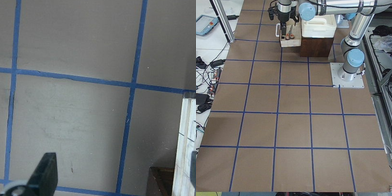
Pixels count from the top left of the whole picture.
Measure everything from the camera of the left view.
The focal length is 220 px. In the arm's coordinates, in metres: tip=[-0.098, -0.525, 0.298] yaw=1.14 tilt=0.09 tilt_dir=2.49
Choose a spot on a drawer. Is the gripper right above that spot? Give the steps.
Drawer: at (157, 194)
Where the gripper would land: (114, 101)
Offset right in the image ≈ 0.072 m
Offset up in the image ≈ -0.150 m
Image right, in the arm's axes = (cos(yaw), sin(yaw)) = (cos(1.14), sin(1.14)) = (0.418, 0.909)
Image up, in the arm's axes = (-sin(yaw), cos(yaw)) = (-0.909, 0.418)
Move = offset right * image right + offset up * image up = 0.072 * (0.418, 0.909) + (-0.150) * (-0.909, 0.418) = (0.166, 0.003) m
Target = tip + move = (-0.098, -0.525) + (0.166, 0.003) = (0.068, -0.522) m
Length of the move = sqrt(0.166^2 + 0.003^2) = 0.166 m
Lined up (within 0.02 m)? 0.166 >= 0.02, so no
